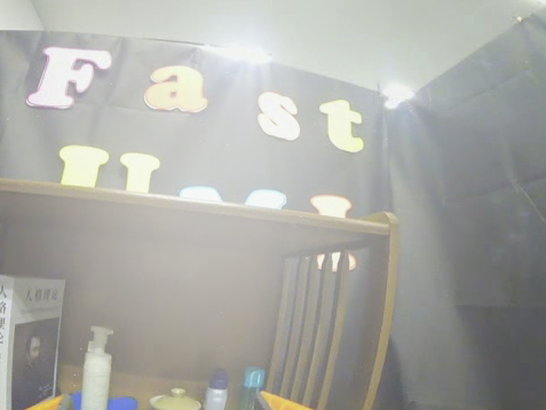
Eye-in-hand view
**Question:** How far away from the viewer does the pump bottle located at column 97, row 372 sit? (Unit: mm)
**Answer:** roughly 466 millimetres

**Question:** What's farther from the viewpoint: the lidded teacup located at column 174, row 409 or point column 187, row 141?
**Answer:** point column 187, row 141

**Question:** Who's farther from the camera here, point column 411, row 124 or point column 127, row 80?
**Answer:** point column 411, row 124

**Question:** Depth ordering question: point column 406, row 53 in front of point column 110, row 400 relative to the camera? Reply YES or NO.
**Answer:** NO

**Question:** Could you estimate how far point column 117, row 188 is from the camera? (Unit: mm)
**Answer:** roughly 1023 millimetres

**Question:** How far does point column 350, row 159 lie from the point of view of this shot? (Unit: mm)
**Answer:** roughly 1316 millimetres

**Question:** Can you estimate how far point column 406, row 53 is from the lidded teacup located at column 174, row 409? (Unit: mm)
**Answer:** roughly 2504 millimetres

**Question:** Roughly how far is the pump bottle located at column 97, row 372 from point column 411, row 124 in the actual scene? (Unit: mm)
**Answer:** roughly 1416 millimetres

